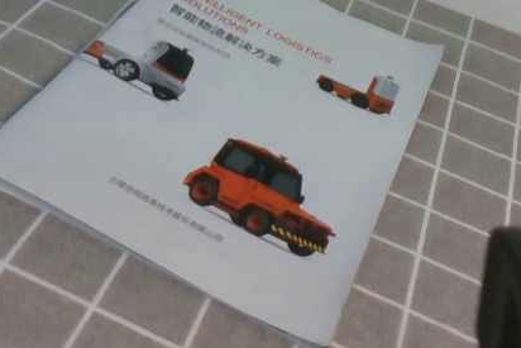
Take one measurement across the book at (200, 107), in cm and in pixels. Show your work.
Real size ≈ 21.7 cm
Endpoints: (87, 48), (384, 202)
Size in the image = √((384 − 87)² + (202 − 48)²) = 335 px
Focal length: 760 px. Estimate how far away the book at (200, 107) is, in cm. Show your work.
Depth = focal length × real size / size in the image = 760 × 21.7 / 335 = 49.2 cm
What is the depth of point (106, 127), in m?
0.463
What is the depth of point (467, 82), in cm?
59.2
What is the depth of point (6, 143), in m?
0.438
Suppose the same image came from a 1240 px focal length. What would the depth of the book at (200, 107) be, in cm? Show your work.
Depth = focal length × real size / size in the image = 1240 × 21.7 / 335 = 80.3 cm
